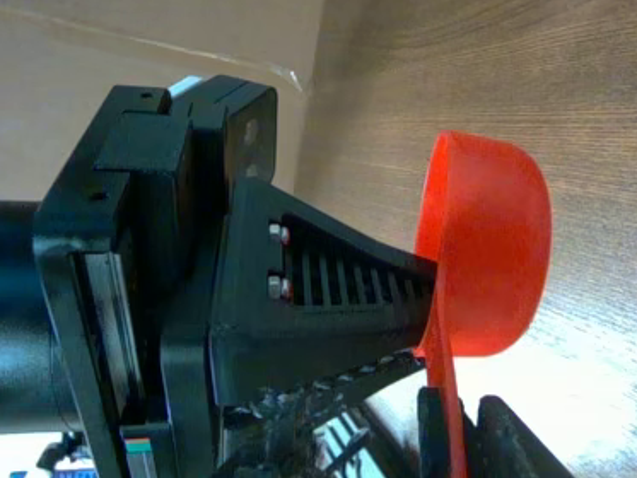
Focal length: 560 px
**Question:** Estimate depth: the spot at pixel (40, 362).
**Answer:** around 4.9in

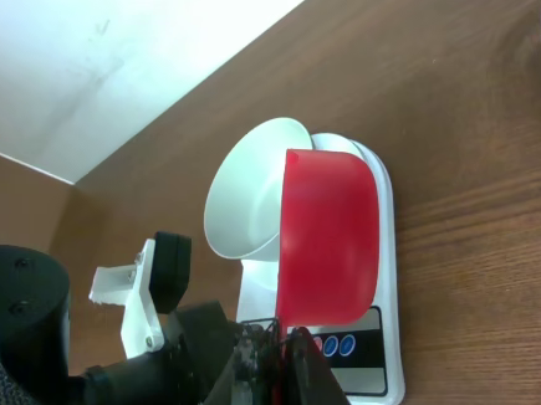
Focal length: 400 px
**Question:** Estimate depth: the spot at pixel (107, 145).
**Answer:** around 36.3in

